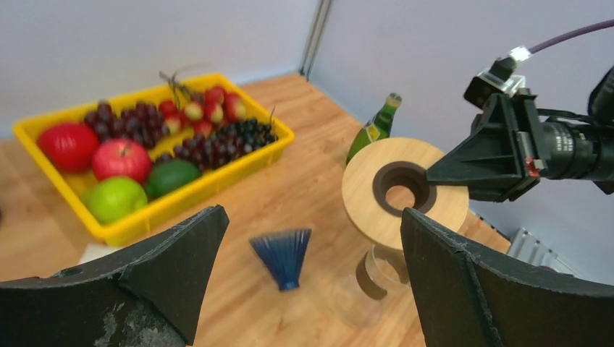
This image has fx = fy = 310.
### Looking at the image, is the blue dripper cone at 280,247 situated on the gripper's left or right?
Left.

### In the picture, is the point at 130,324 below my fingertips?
Yes.

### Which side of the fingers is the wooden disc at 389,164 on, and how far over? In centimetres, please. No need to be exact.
8 centimetres right.

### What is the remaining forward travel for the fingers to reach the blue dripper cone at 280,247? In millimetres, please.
121 millimetres.

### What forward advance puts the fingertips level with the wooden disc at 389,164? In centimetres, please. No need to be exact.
13 centimetres.

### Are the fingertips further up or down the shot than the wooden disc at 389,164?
Down.

